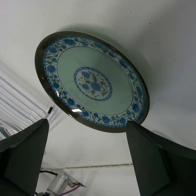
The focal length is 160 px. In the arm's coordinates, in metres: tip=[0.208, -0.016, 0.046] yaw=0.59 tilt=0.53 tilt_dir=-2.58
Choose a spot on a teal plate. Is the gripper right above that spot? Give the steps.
Teal plate: pixel (92, 81)
Where the gripper would land: (112, 84)
Error right in the picture ≈ -0.027 m
Error up in the picture ≈ -0.007 m
Picture right, in the arm's axes = (cos(yaw), sin(yaw)) = (cos(0.59), sin(0.59)) = (0.831, 0.556)
Picture up, in the arm's axes = (-sin(yaw), cos(yaw)) = (-0.556, 0.831)
Move = error right * picture right + error up * picture up = -0.027 * (0.831, 0.556) + (-0.007) * (-0.556, 0.831) = (-0.019, -0.021) m
Target = tip + move = (0.208, -0.016) + (-0.019, -0.021) = (0.189, -0.037) m
Distance to move = sqrt((-0.019)^2 + (-0.021)^2) = 0.028 m
Lined up (within 0.02 m)? 0.028 >= 0.02, so no
